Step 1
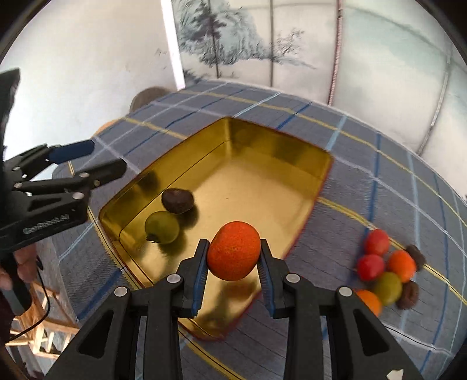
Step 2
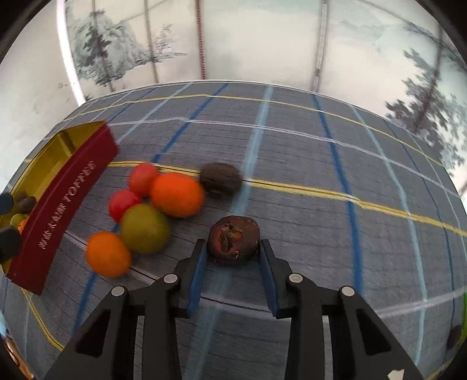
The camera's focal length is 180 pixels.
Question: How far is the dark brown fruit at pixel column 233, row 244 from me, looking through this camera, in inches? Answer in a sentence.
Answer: Relative to the camera, the dark brown fruit at pixel column 233, row 244 sits at a depth of 4.3 in.

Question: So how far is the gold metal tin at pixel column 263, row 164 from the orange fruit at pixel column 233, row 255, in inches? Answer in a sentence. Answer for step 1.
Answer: Between the gold metal tin at pixel column 263, row 164 and the orange fruit at pixel column 233, row 255, the distance is 7.3 in.

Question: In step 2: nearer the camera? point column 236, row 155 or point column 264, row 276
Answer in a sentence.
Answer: Between point column 236, row 155 and point column 264, row 276, the one more in the foreground is point column 264, row 276.

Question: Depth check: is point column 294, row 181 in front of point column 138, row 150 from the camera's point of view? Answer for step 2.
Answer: yes

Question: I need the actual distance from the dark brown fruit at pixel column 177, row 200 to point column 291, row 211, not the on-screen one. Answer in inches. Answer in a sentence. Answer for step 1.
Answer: In the real scene, the dark brown fruit at pixel column 177, row 200 and point column 291, row 211 are separated by 5.1 in, point to point.

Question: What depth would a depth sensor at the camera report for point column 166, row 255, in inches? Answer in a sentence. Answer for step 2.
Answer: Seen from the camera, point column 166, row 255 lies at a depth of 4.9 in.

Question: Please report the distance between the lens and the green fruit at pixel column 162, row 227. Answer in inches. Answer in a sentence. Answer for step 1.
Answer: The range from the camera to the green fruit at pixel column 162, row 227 is 6.5 in.

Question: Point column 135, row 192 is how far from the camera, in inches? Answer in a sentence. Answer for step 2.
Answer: The distance from the camera to point column 135, row 192 is 5.4 in.

